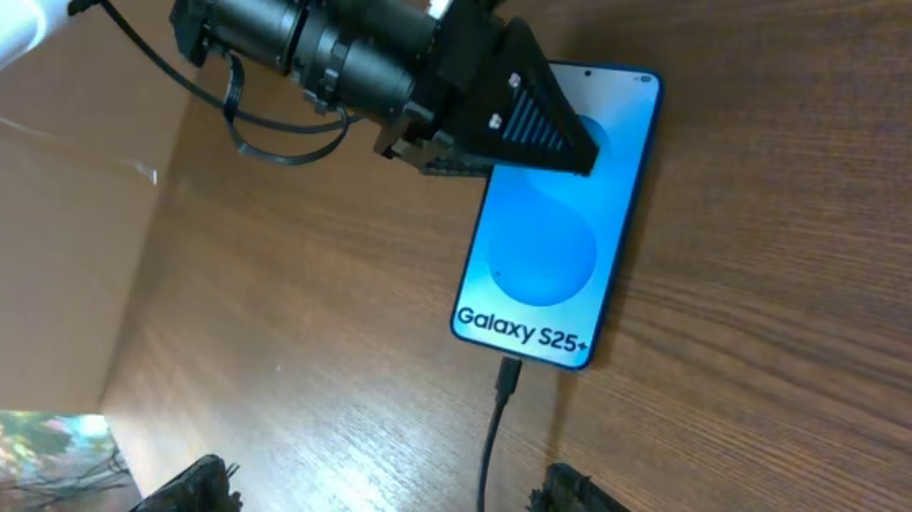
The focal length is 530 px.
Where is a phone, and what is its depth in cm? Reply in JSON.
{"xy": [553, 214], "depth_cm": 27.9}
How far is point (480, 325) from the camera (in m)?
0.285
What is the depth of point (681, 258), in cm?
24.9
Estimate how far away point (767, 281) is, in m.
0.223
